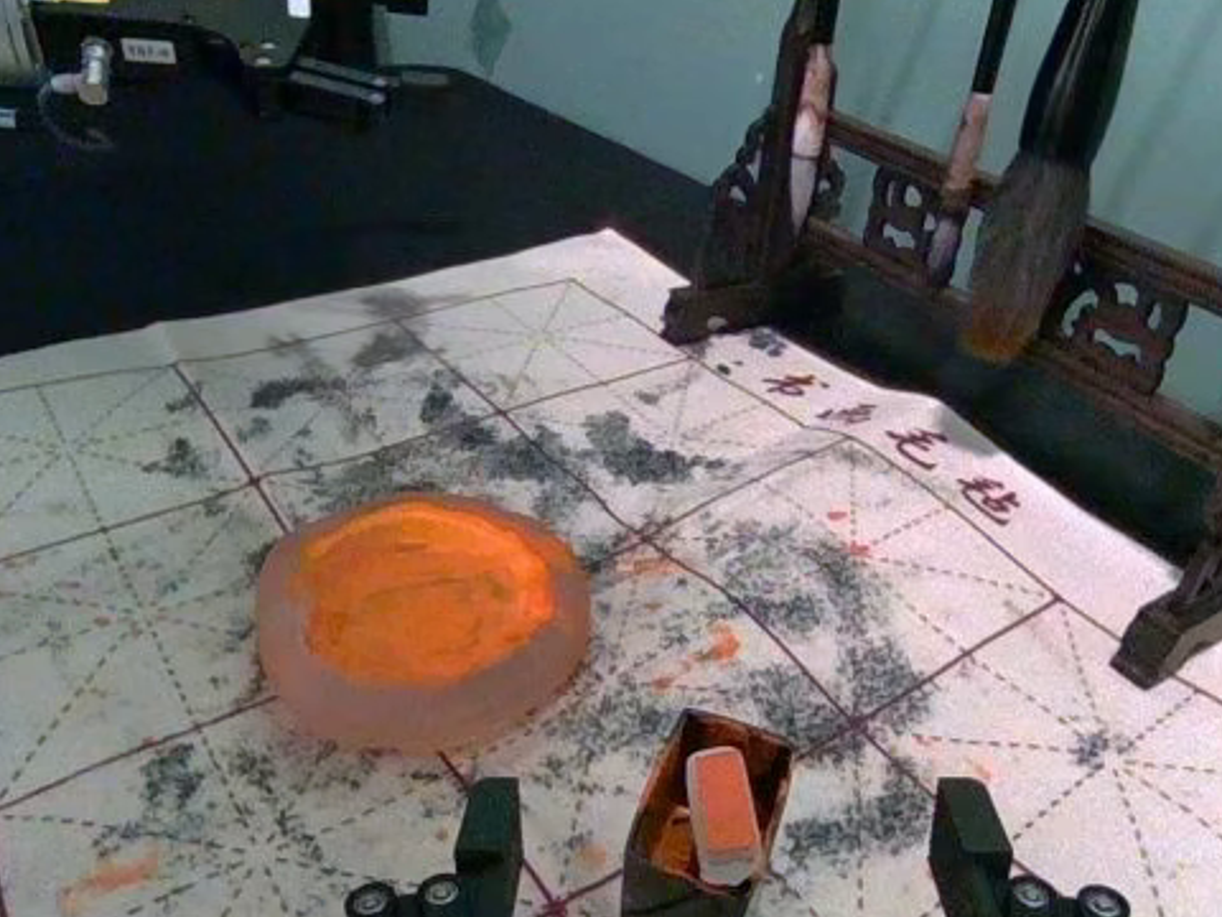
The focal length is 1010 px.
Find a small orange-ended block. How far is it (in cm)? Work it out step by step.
Position in the image: (719, 778)
Edge pixels: (713, 747), (734, 886)
Span in pixels = sqrt((734 - 713)**2 + (886 - 747)**2) = 141 px
Actual span ~ 2.7 cm
Depth = focal length * actual span / span in pixels = 1010 * 2.7 / 141 = 19.3 cm
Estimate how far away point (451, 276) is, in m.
0.51
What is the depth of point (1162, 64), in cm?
41.8
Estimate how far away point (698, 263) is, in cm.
45.3
